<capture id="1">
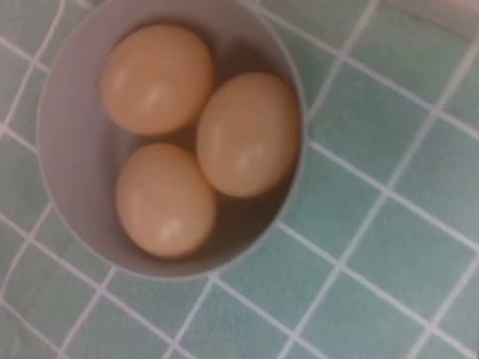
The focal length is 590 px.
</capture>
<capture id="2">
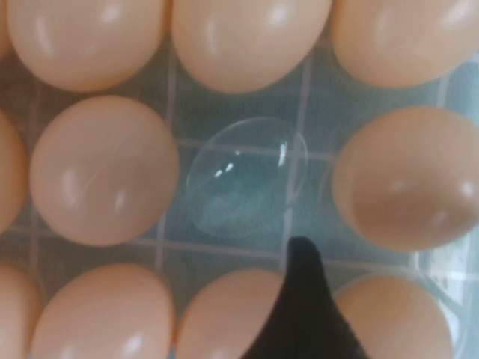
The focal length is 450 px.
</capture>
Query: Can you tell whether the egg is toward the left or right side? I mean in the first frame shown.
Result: Left.
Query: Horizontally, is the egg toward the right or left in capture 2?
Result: Left.
